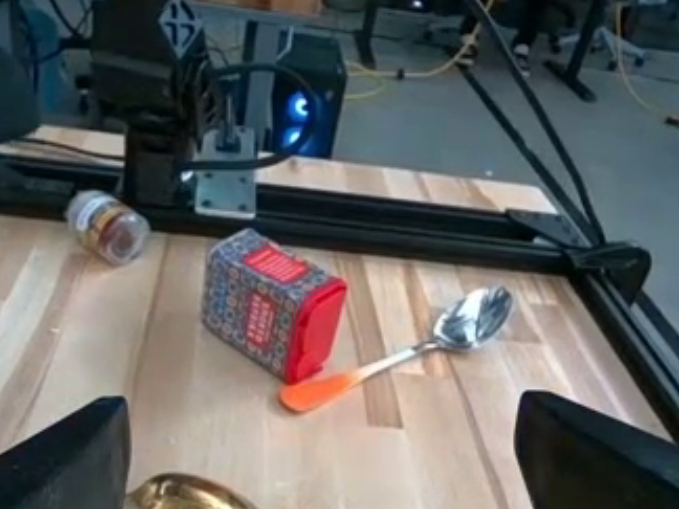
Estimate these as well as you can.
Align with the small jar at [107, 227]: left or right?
left
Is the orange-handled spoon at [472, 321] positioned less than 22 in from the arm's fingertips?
yes
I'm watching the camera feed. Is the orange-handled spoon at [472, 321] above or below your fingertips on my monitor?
above
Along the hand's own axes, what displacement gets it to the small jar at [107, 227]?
5.3 in left; 2.3 in down; 15.8 in forward
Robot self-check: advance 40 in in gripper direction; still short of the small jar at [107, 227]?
no
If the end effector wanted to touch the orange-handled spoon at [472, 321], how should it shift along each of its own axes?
5.0 in right; 4.6 in down; 14.1 in forward
